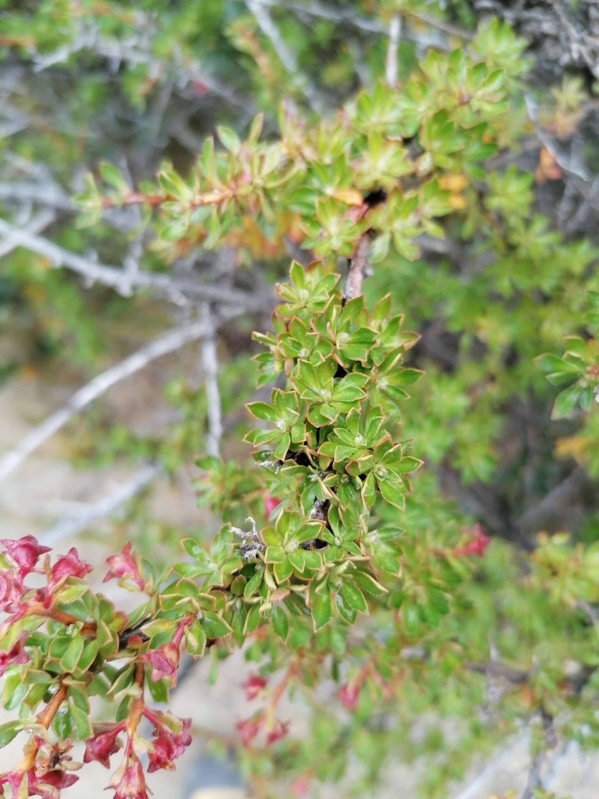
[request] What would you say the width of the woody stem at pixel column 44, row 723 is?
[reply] 0.003 m.
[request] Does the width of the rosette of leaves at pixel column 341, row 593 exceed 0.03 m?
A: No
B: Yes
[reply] A
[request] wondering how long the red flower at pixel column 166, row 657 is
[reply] 0.017 m.
